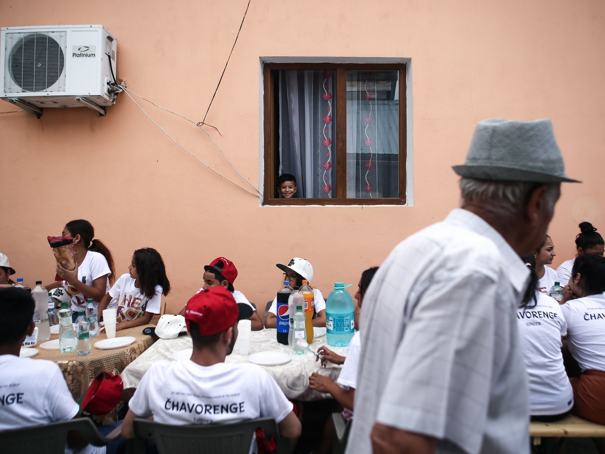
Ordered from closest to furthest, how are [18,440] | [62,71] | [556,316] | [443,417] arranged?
[443,417] → [18,440] → [556,316] → [62,71]

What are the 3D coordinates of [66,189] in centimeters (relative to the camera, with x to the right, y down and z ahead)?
(-254, -41, 475)

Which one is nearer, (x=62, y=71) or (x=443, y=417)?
(x=443, y=417)

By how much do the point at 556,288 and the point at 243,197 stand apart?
3.23m

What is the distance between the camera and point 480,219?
3.29 ft

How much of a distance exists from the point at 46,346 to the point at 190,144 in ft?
7.85

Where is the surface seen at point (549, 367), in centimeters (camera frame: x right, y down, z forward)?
(150, 85, 261)

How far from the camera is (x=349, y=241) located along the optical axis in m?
4.69

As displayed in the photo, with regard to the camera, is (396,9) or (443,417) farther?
(396,9)

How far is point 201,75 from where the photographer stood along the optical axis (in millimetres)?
4702

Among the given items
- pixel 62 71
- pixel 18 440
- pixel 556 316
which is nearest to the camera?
pixel 18 440

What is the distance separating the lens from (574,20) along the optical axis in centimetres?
470

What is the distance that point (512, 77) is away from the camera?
4699mm

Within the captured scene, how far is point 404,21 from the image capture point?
4.67 metres

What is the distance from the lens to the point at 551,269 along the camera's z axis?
4.58m

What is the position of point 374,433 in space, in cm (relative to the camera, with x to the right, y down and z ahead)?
(14, 41, 87)

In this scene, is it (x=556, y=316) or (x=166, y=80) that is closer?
(x=556, y=316)

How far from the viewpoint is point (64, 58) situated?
14.6 feet

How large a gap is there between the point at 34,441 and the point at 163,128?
3.46 meters

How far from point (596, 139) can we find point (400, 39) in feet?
7.97

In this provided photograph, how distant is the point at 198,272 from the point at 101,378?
7.42ft

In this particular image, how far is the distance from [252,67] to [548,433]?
4.15 meters

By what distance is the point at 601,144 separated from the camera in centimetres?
471
